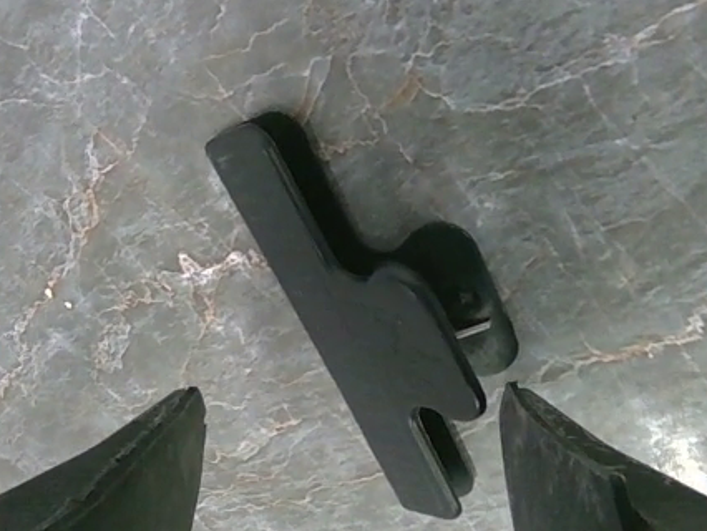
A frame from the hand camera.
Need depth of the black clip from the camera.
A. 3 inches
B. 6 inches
B.
